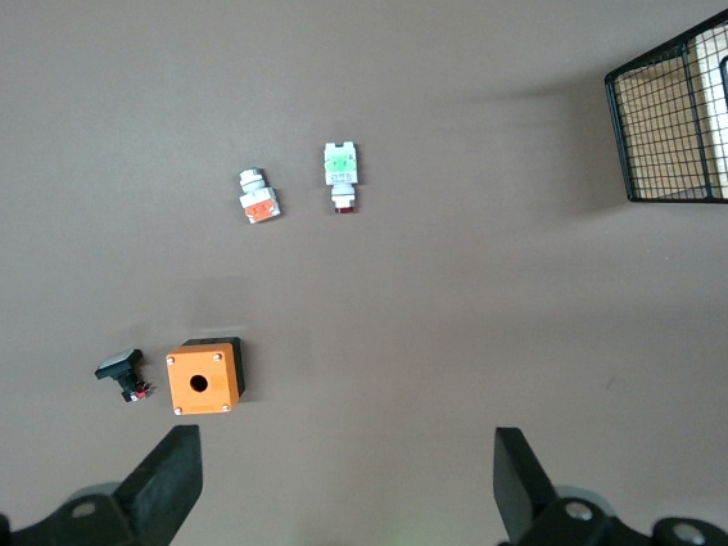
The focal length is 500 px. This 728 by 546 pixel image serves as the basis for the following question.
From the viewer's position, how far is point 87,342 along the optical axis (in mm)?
668

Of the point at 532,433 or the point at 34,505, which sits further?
the point at 34,505

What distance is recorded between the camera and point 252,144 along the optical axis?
618 millimetres

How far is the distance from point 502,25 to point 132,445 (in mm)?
725

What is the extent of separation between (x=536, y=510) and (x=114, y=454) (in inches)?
28.32

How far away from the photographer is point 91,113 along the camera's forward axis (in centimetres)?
62.1

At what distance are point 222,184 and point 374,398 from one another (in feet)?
1.113

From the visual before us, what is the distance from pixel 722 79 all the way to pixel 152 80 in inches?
23.66

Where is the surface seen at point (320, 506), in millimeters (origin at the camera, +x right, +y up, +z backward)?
(-60, -324, -692)

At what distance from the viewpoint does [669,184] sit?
20.86 inches

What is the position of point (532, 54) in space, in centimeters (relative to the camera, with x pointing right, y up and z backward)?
(20.3, 26.3, -58.7)

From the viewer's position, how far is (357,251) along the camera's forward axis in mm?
634

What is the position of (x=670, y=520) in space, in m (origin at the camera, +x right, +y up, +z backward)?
(0.063, -0.051, -0.099)

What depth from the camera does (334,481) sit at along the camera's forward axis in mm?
685

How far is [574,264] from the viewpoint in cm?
62.4

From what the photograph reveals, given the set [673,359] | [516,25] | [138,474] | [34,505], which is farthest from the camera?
[34,505]

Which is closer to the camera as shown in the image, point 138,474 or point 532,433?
point 138,474

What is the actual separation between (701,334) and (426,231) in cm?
38.4

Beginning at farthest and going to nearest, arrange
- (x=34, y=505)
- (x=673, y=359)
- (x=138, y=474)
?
1. (x=34, y=505)
2. (x=673, y=359)
3. (x=138, y=474)

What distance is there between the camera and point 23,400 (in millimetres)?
684

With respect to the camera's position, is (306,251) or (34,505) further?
(34,505)

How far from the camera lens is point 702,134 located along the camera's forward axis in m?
0.442

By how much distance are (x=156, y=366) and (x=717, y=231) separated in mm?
746
